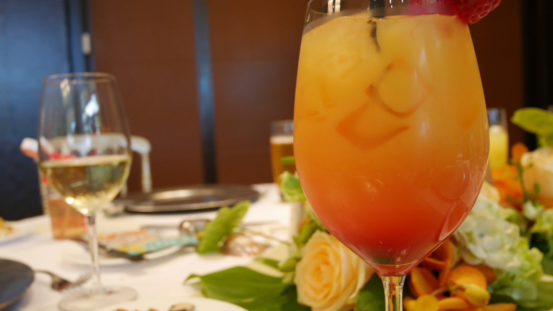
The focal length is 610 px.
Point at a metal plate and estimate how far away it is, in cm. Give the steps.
Position in the image: (189, 198)
Opposite edges: (124, 204), (257, 193)
Apparent span = sqrt((257 - 124)^2 + (204 - 193)^2) = 133 px
Real span ≈ 25.3 cm
Depth = focal length * real span / apparent span = 610 * 25.3 / 133 = 116.0 cm
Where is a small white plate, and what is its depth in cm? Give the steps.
Position in the image: (85, 257)
Opposite edges: (61, 255), (182, 246)
Apparent span = sqrt((182 - 61)^2 + (255 - 246)^2) = 121 px
Real span ≈ 15.3 cm
Depth = focal length * real span / apparent span = 610 * 15.3 / 121 = 77.1 cm
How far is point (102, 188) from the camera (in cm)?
67.0
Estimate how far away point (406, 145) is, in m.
0.412
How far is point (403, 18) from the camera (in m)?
0.418
